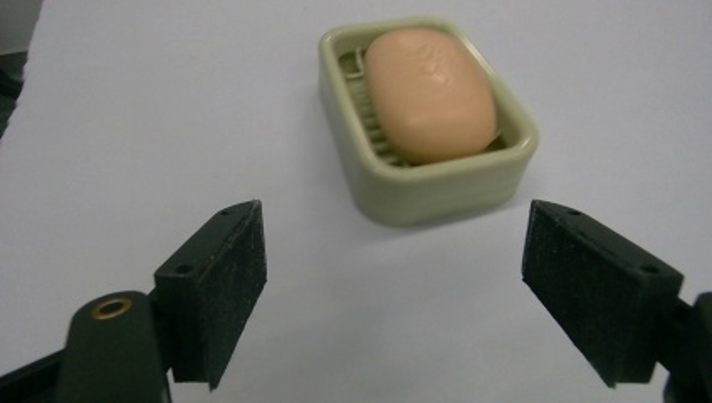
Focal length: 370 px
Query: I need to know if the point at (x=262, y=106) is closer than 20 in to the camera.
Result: yes
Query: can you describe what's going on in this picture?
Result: a pale green dish holding a peachy-orange bar of soap sits on a plain white surface. two dark gripper fingers reach in from the lower left and right, open and with nothing between them.
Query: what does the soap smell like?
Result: i can't tell what it smells like from a photo.
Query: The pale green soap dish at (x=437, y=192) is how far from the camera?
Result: approximately 6.3 in
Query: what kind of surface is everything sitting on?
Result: a plain white surface
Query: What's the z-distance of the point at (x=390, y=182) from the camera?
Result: approximately 6.0 in
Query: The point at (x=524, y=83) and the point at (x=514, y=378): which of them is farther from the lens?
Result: the point at (x=524, y=83)
